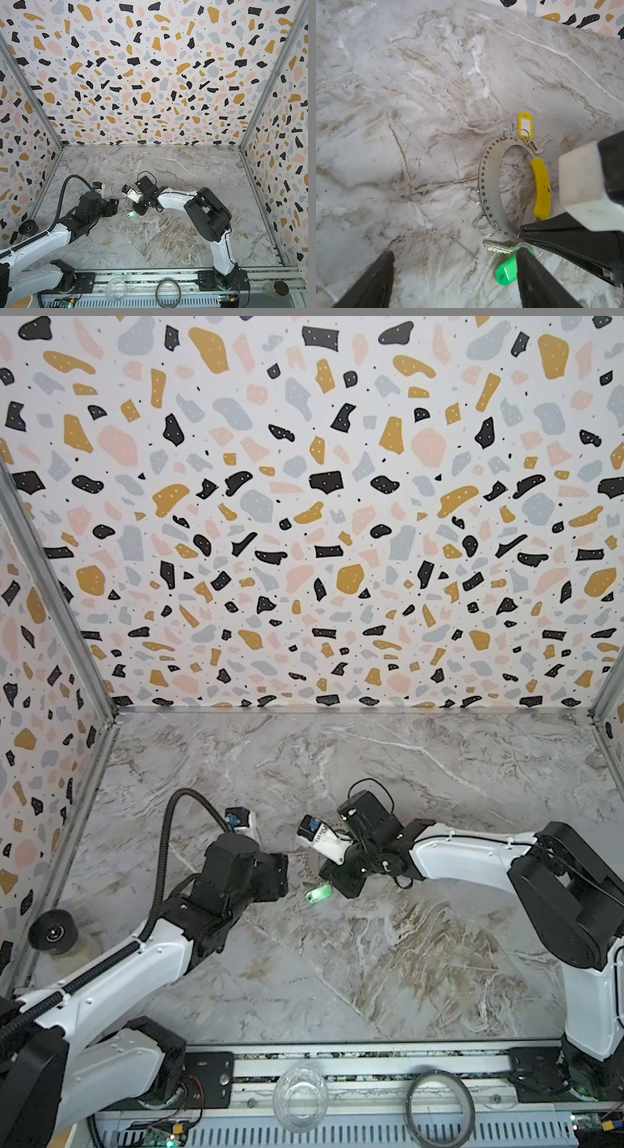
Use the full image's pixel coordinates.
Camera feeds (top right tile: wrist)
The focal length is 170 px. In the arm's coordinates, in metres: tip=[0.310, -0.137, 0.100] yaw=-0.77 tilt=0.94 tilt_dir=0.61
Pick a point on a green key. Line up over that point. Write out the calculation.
Green key: pixel (497, 246)
Going straight down, the gripper lands at: (429, 257)
Gap right in the image ≈ 0.077 m
Gap up in the image ≈ 0.009 m
Image right, in the arm's axes = (cos(yaw), sin(yaw)) = (cos(-0.77), sin(-0.77)) = (0.718, -0.696)
Image up, in the arm's axes = (-sin(yaw), cos(yaw)) = (0.696, 0.718)
Move = gap right × image right + gap up × image up = 0.077 × (0.718, -0.696) + 0.009 × (0.696, 0.718) = (0.062, -0.047) m
Target = tip + move = (0.310, -0.137) + (0.062, -0.047) = (0.372, -0.184) m
Distance to move = √(0.062² + (-0.047)²) = 0.078 m
Lined up before moving (within 0.02 m)? 0.078 ≥ 0.02, so no
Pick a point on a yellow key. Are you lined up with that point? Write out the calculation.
Yellow key: pixel (540, 142)
Going straight down, the gripper lands at: (429, 257)
Gap right in the image ≈ 0.162 m
Gap up in the image ≈ 0.145 m
Image right, in the arm's axes = (cos(yaw), sin(yaw)) = (cos(-0.77), sin(-0.77)) = (0.718, -0.696)
Image up, in the arm's axes = (-sin(yaw), cos(yaw)) = (0.696, 0.718)
Move = gap right × image right + gap up × image up = 0.162 × (0.718, -0.696) + 0.145 × (0.696, 0.718) = (0.217, -0.009) m
Target = tip + move = (0.310, -0.137) + (0.217, -0.009) = (0.527, -0.146) m
Distance to move = √(0.217² + (-0.009)²) = 0.217 m
Lined up (within 0.02 m)? 0.217 ≥ 0.02, so no
